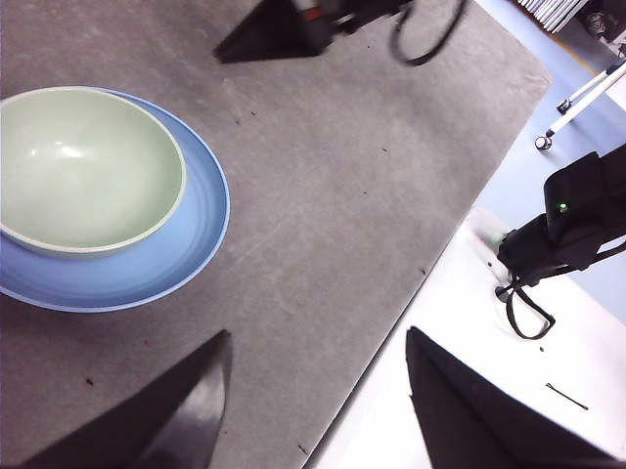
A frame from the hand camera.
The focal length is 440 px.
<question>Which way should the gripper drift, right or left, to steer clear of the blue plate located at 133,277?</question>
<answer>Right.</answer>
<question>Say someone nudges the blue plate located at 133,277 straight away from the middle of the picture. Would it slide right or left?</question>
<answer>Left.</answer>
